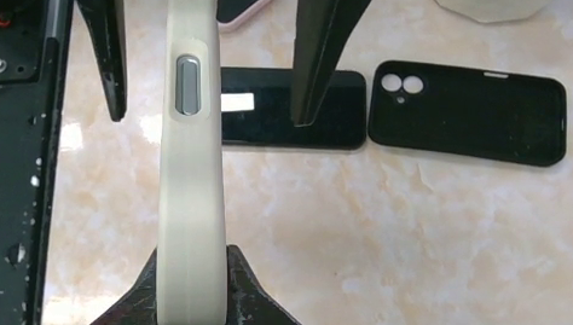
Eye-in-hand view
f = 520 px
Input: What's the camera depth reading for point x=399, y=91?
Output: 463 mm
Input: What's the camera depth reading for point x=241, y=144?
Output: 443 mm
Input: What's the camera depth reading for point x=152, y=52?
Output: 478 mm
